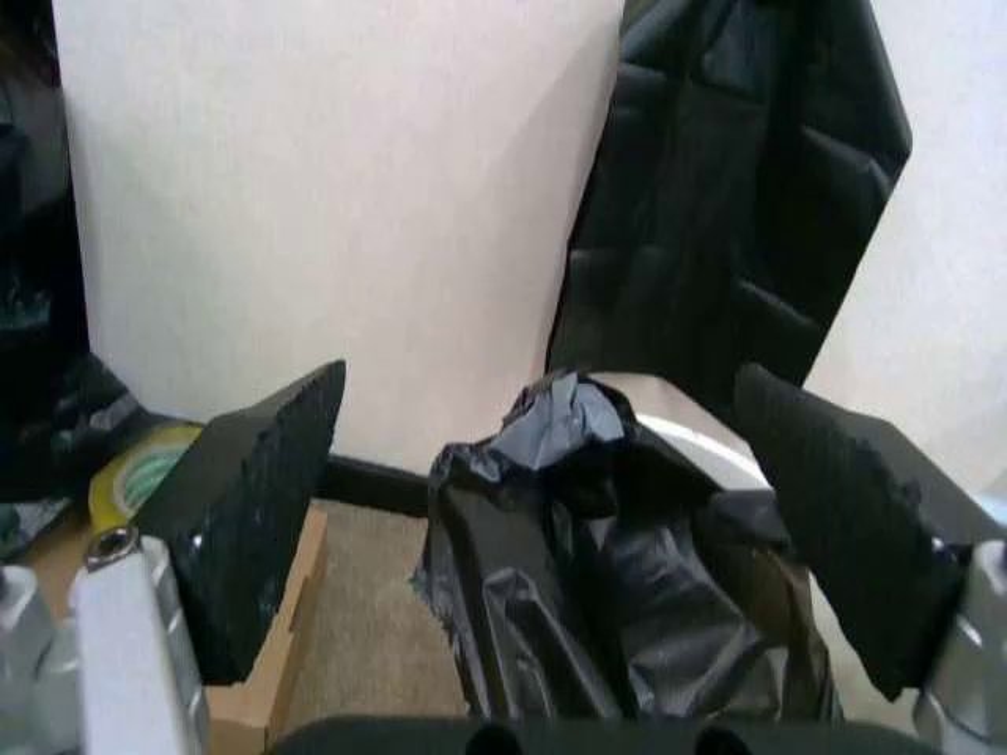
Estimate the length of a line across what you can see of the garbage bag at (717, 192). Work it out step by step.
Actual size ≈ 25.0 cm
Edges: (595, 163), (872, 230)
Size in the image = √((872 − 595)² + (230 − 163)²) = 285 px
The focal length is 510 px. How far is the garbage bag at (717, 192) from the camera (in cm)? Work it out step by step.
Depth = focal length × actual size / size in the image = 510 × 25.0 / 285 = 44.7 cm
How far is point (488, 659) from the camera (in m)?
0.248
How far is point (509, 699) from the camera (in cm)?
23.5
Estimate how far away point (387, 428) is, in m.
0.599
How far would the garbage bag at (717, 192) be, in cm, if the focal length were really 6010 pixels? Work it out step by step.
Depth = focal length × actual size / size in the image = 6010 × 25.0 / 285 = 527.2 cm
